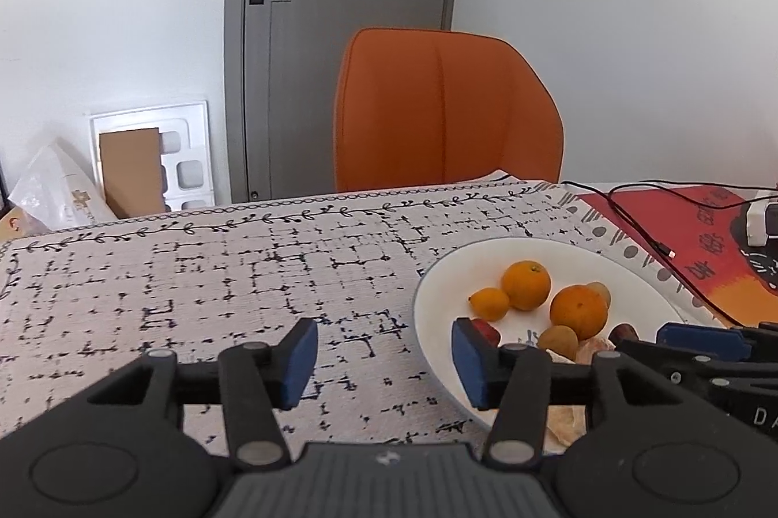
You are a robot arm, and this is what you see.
**In a right-to-left scan of the image, is the small orange fruit at (527, 282) met after or before the midpoint?**
Before

**If this photo were flipped top-to-bottom, on which side of centre would the small orange fruit at (527, 282) be: right or left?**
Right

